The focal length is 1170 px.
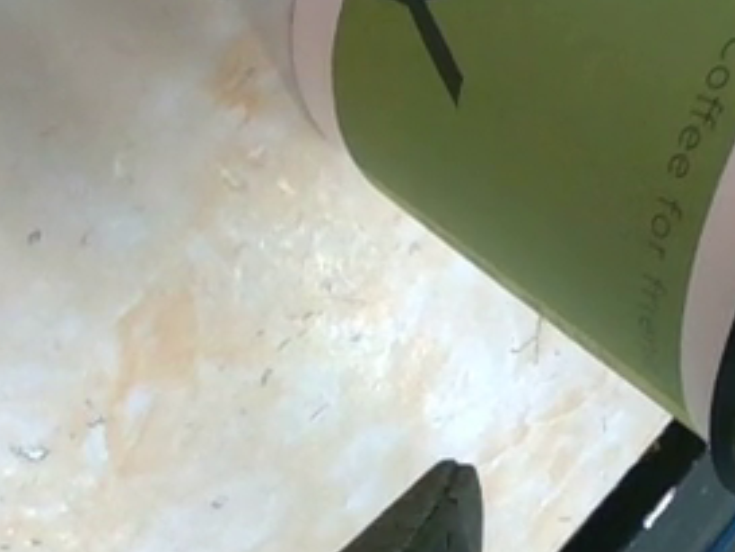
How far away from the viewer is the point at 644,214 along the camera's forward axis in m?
0.143

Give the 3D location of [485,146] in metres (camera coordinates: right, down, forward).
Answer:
(0.017, -0.018, 0.168)

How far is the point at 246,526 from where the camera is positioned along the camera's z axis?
25.6 cm

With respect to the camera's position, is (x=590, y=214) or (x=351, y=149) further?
(x=351, y=149)

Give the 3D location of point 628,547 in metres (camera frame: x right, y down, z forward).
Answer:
(0.089, 0.094, 0.388)

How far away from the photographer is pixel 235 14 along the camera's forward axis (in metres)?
0.200

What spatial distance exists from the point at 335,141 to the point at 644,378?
89mm

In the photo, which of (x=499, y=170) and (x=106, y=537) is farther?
(x=106, y=537)

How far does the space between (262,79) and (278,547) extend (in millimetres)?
110

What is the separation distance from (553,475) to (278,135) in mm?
159

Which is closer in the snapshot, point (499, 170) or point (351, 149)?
point (499, 170)

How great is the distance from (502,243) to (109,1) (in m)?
0.068

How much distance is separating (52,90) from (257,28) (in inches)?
1.41

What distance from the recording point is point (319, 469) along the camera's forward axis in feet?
0.863

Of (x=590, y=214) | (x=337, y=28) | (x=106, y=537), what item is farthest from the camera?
(x=106, y=537)

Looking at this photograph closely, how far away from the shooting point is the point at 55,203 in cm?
19.4

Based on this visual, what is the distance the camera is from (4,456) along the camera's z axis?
0.683 feet

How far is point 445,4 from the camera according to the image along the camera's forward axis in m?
0.176

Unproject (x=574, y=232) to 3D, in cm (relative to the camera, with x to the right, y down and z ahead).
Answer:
(2.8, -0.6, 15.6)

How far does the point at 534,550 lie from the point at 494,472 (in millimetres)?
49

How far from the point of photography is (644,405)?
35.6 cm

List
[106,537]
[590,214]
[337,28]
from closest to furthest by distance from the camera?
[590,214] → [337,28] → [106,537]

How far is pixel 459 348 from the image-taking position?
279mm
